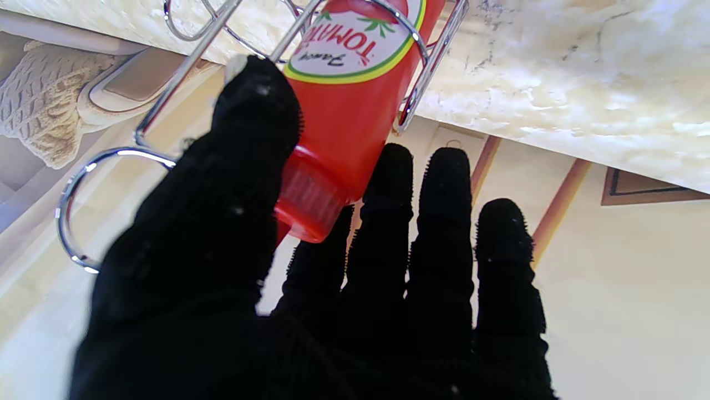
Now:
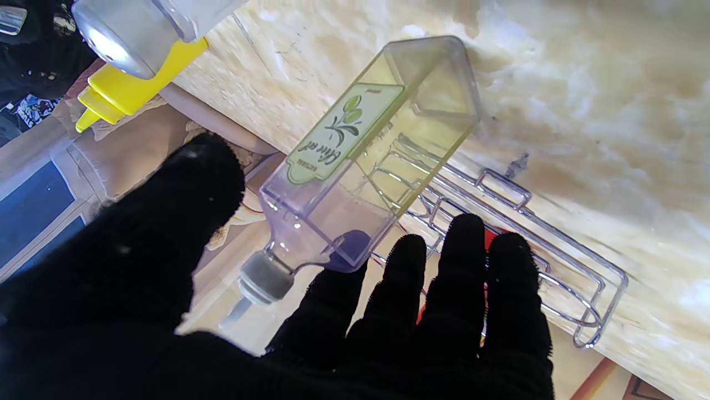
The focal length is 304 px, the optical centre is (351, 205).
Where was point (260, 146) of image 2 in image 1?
[126, 48]
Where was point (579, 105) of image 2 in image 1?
out of view
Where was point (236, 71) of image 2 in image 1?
out of view
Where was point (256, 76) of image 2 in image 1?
out of view
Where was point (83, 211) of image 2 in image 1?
out of view
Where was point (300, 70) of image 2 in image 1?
out of view
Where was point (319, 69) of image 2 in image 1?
out of view
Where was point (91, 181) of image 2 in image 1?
out of view
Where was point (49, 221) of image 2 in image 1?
out of view
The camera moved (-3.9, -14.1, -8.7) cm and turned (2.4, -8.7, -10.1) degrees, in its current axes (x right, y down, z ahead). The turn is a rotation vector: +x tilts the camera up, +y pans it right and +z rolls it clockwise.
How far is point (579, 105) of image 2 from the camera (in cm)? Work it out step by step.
Same point in image 1: out of view, so can't triangulate
Depth by eye ≈ 10.8 cm
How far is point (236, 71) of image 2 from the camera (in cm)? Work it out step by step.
Same point in image 1: out of view, so can't triangulate
Depth by eye ≈ 33.7 cm
